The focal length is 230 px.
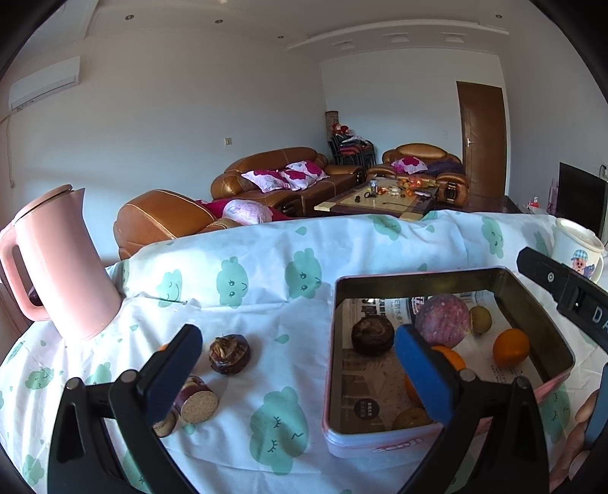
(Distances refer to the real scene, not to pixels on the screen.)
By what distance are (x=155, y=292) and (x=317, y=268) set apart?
23.2cm

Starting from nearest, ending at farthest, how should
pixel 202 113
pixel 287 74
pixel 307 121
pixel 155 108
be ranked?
pixel 155 108, pixel 202 113, pixel 287 74, pixel 307 121

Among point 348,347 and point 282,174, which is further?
point 282,174

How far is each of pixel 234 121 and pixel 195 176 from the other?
92.9 cm

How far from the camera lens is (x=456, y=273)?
7.64 inches

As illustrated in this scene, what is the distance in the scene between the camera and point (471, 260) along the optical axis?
0.245 metres

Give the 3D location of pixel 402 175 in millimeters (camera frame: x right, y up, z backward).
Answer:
(1497, 1203, -2913)

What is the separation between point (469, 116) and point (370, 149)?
2064mm

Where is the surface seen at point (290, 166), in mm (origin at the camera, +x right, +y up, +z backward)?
(-89, 1224, -2869)

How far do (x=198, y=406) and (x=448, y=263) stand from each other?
11.97 inches

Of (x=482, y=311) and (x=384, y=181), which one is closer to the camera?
(x=482, y=311)

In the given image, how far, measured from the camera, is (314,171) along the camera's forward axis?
2954mm

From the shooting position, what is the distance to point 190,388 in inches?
5.41

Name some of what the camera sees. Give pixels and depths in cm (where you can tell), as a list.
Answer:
- dark mangosteen (372,334): 17.7 cm
- tin (418,274): 20.1 cm
- pink kettle (65,262)
- purple fruit (442,319): 14.9 cm

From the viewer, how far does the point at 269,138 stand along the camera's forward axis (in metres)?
3.013

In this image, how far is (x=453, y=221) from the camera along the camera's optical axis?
0.266 m

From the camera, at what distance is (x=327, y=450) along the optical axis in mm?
115

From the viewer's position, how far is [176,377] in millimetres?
72
